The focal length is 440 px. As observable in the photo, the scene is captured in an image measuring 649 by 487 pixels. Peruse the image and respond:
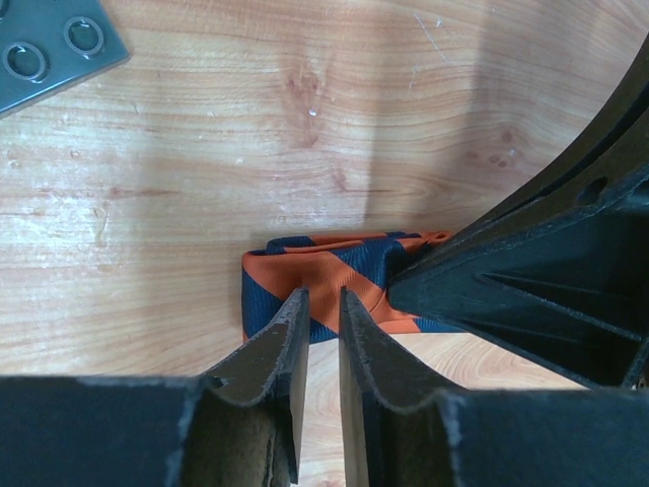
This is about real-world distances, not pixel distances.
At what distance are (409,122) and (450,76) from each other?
0.97 inches

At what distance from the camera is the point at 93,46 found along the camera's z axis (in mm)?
120

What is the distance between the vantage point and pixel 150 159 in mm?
141

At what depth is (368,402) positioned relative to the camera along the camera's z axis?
0.063m

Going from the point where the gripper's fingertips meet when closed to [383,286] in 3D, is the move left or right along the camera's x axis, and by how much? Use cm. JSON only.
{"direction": "right", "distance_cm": 2.2}

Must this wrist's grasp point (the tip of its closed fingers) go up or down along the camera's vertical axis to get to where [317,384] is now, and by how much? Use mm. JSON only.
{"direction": "down", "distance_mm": 40}

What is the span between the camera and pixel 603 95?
200 mm

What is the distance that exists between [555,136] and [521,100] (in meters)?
0.026

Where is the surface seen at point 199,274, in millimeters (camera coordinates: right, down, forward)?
(-44, 11, 155)

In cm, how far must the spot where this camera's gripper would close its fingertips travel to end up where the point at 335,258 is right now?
1.4

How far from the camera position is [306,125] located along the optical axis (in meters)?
0.155

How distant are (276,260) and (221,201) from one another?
28 millimetres

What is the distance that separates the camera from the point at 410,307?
162mm

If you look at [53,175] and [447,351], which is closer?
[53,175]

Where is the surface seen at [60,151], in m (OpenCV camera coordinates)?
(-0.079, -0.027, 0.131)

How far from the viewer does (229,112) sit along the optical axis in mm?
145

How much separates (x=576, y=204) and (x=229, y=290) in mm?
114

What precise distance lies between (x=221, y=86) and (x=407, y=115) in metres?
0.070

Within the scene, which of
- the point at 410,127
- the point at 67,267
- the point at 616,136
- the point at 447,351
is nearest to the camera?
the point at 616,136

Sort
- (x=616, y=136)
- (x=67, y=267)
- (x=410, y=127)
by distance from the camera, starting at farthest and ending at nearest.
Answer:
1. (x=410, y=127)
2. (x=67, y=267)
3. (x=616, y=136)

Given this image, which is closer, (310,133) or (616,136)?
(616,136)

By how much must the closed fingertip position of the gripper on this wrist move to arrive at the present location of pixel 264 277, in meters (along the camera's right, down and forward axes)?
(-0.020, -0.007, -0.002)

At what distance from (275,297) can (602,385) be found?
0.346 feet

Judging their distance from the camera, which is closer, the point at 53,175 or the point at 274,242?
the point at 53,175

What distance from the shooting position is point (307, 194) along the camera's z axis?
0.162 meters

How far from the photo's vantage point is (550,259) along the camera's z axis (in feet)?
0.428

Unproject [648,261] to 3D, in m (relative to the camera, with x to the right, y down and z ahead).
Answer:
(0.089, 0.005, 0.119)
